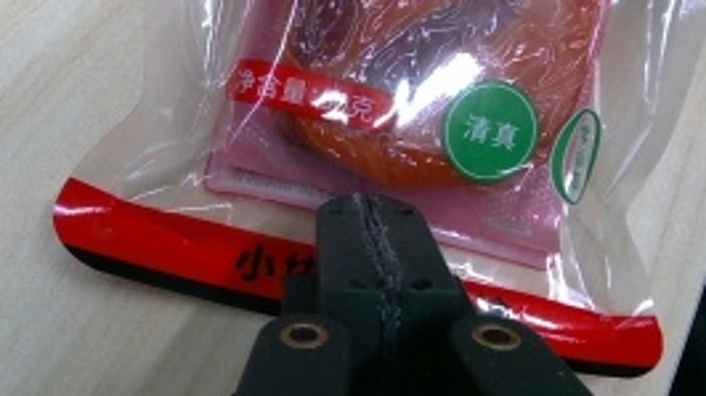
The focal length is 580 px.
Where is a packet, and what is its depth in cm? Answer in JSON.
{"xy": [423, 46], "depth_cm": 10.3}
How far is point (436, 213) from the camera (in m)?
0.095
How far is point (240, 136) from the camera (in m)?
0.107
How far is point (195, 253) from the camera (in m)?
0.108
